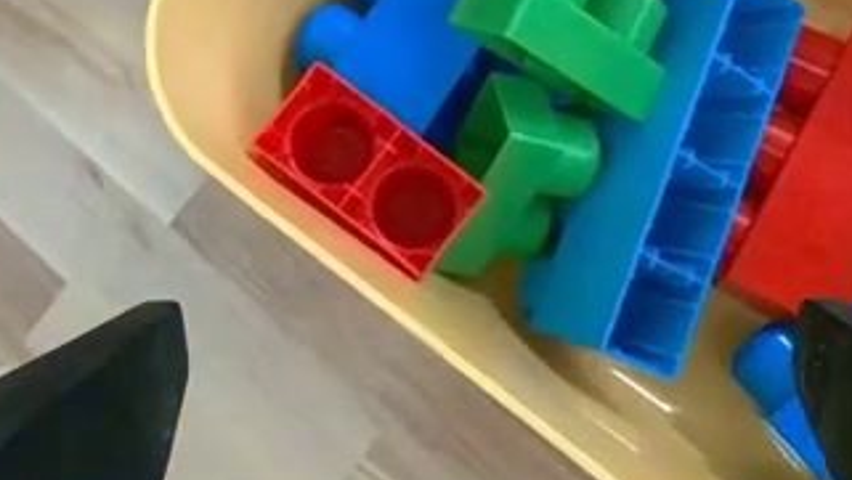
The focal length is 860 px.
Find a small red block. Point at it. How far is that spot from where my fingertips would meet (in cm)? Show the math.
Where the fingertips would meet: pixel (501, 334), depth ≈ 10.9 cm
Small red block: pixel (356, 163), depth ≈ 26.0 cm
Forward = object depth - fingertip depth = 26.0 - 10.9 = 15.1 cm
Right of the fingertips ≈ -2.9 cm
Down from the fingertips ≈ -2.6 cm
Distance = √(forward² + right² + down²) = √(15.1² + (-2.9)² + (-2.6)²) = 15.6 cm
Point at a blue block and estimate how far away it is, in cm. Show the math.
Pixel: (617, 293)
Edge pixels: (599, 131), (741, 182)
Span in the image = √((741 - 599)² + (182 - 131)²) = 151 px
True span ≈ 4.6 cm
Depth = focal length × true span / span in the image = 860 × 4.6 / 151 = 26.2 cm
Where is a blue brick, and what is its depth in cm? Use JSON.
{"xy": [396, 51], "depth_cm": 27.1}
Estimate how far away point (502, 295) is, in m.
0.301
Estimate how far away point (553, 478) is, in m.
0.303
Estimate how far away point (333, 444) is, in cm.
31.9
